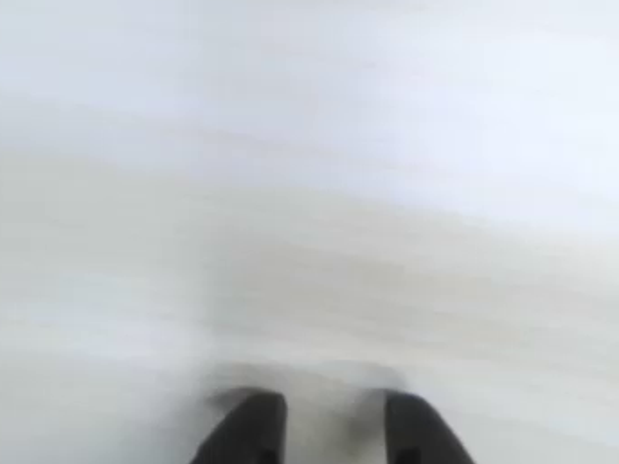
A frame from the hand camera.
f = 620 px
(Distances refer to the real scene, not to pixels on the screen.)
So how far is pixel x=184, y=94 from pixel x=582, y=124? 8.3 cm
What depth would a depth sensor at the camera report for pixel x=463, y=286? 13.3 cm
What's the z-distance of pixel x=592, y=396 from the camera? 13.7 cm
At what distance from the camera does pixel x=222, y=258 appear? 12.7 cm
